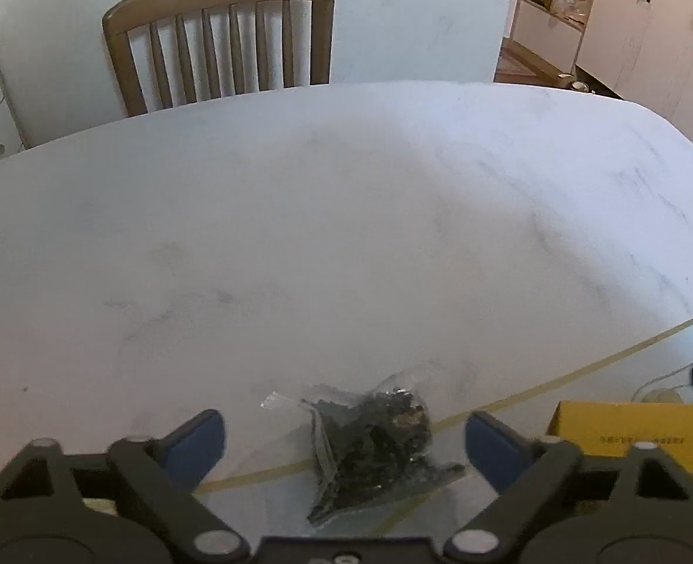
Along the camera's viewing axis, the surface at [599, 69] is 190 centimeters out.
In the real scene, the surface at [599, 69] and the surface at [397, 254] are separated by 243 centimeters, point to point.
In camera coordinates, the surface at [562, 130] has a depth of 34 centimeters.
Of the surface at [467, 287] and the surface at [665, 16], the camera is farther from the surface at [665, 16].
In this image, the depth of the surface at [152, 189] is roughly 27 centimeters.
